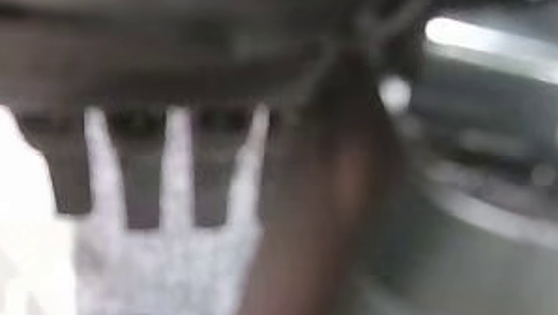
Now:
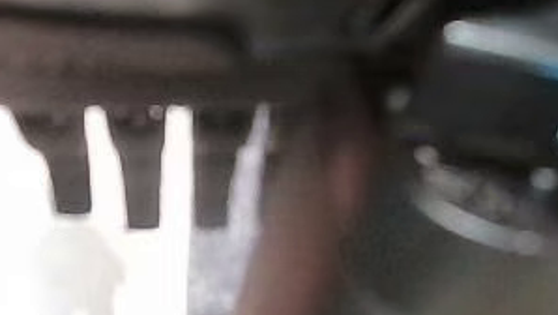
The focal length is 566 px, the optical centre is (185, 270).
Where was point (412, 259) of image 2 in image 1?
on the gripper
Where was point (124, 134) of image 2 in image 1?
on the gripper
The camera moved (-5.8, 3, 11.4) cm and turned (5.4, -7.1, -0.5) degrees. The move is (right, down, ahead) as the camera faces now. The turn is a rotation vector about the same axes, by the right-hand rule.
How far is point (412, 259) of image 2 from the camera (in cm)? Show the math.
Same point in image 1: it moves with the camera, so can't triangulate
Depth: about 7.1 cm
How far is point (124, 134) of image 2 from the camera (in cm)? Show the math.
Same point in image 1: it moves with the camera, so can't triangulate
Depth: about 12.3 cm
